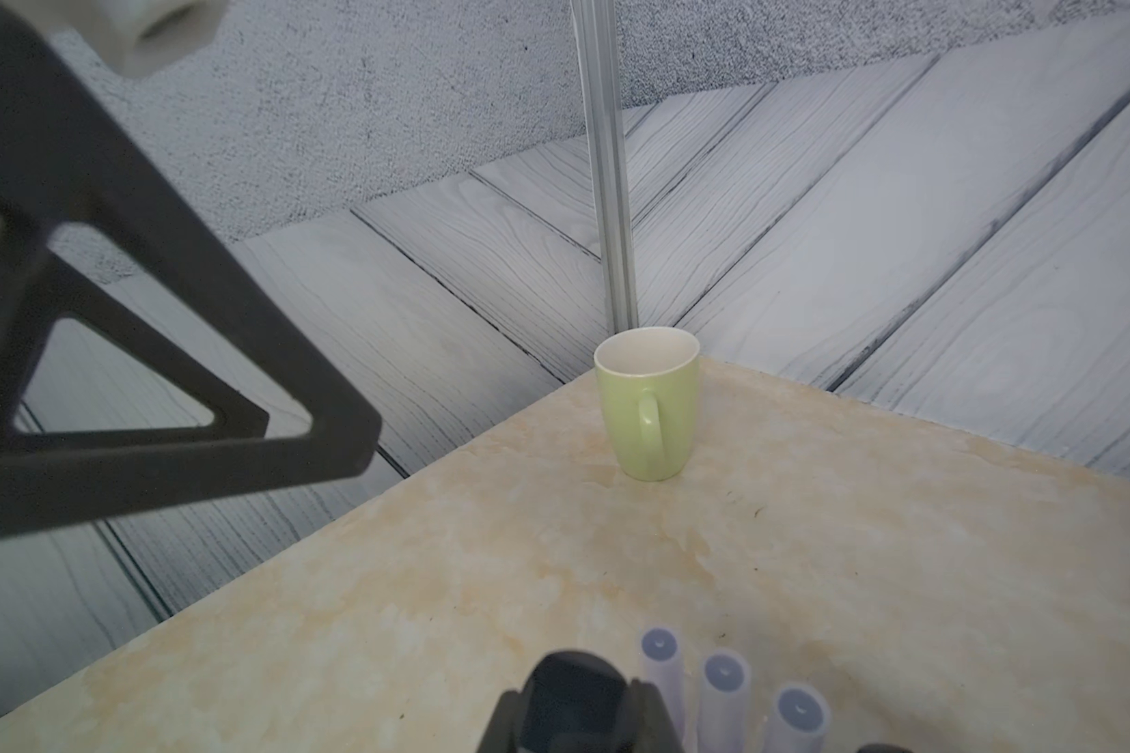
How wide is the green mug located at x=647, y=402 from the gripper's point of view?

7.0 centimetres or so.

